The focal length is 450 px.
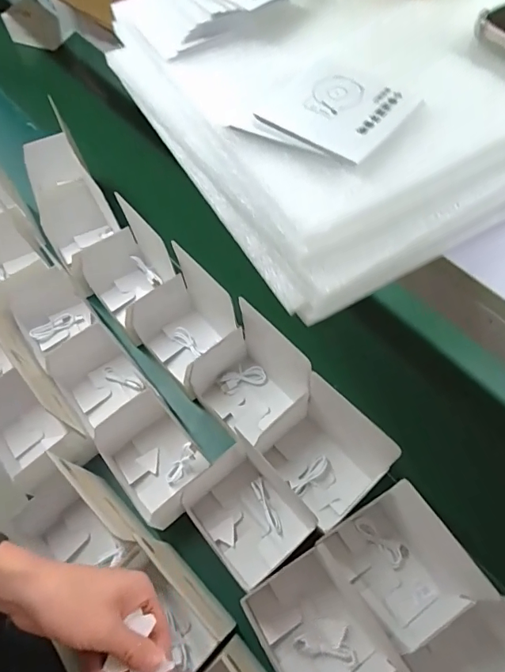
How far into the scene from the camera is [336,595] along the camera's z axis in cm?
61.3

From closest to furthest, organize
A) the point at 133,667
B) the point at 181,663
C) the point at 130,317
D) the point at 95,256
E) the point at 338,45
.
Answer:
1. the point at 338,45
2. the point at 133,667
3. the point at 181,663
4. the point at 130,317
5. the point at 95,256

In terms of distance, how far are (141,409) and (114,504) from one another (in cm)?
13.7

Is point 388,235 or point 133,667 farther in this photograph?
point 133,667

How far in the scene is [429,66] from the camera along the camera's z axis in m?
0.32

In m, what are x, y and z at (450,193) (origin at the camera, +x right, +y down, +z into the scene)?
(0.126, -0.090, 0.288)

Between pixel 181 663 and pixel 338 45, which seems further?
pixel 181 663

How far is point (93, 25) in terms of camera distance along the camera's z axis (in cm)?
55.4

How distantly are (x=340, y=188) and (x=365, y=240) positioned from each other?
0.110ft

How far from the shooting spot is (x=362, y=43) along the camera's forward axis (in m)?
0.33

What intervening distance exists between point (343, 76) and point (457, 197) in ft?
0.37

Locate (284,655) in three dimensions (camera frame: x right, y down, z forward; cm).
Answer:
(4.1, 41.1, 58.3)

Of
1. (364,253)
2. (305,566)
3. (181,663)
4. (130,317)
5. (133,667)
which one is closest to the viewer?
(364,253)

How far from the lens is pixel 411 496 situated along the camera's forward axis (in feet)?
2.13

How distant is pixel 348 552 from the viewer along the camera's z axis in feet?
2.08

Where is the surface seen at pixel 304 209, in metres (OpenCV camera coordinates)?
(0.030, -0.073, 0.262)

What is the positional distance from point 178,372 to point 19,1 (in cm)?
125.8

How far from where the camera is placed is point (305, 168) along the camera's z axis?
0.27 meters

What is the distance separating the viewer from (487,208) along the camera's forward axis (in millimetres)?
308

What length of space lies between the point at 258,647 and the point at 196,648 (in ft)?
0.26

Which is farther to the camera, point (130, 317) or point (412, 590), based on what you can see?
point (130, 317)

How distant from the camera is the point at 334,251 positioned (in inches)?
10.37

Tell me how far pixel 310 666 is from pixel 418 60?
2.203 feet
